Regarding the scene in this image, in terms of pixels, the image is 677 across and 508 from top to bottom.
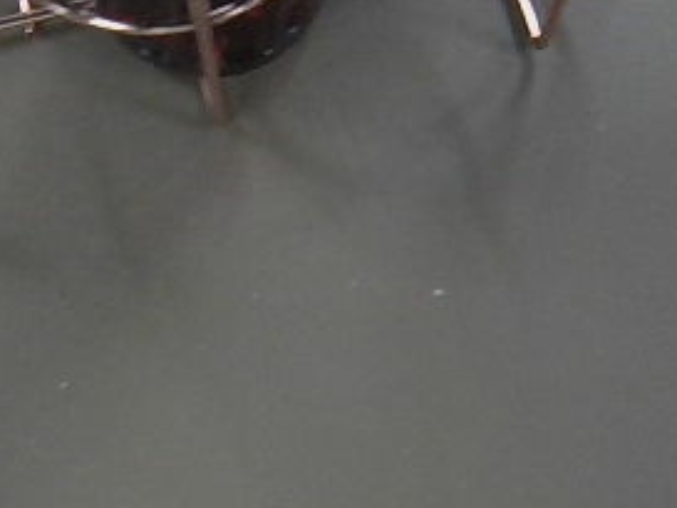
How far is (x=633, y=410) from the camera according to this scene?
0.294m

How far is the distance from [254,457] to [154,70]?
0.109 m

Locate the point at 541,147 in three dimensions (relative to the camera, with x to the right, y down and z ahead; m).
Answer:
(0.054, -0.028, 0.314)

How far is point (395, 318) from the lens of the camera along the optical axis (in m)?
0.300

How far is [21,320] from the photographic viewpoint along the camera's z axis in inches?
11.70

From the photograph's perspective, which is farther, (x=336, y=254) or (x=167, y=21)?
(x=336, y=254)

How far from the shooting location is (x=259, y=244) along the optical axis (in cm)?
30.5

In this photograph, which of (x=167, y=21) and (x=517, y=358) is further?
(x=517, y=358)

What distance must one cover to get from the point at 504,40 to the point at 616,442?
11.3 cm

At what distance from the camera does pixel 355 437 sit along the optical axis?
0.290m

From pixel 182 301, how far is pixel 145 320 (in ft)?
0.036

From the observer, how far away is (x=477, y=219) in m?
0.308

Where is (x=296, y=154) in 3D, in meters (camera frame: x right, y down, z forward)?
(-0.011, -0.026, 0.312)

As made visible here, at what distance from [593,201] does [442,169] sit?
0.133 ft

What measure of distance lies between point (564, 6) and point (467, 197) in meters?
0.053

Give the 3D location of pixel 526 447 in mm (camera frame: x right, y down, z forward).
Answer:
(48, 49, 291)

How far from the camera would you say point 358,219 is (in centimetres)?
30.7

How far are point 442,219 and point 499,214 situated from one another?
15 mm

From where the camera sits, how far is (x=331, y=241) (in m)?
0.305

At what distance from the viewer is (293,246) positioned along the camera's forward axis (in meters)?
0.305

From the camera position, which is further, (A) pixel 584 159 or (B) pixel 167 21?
(A) pixel 584 159
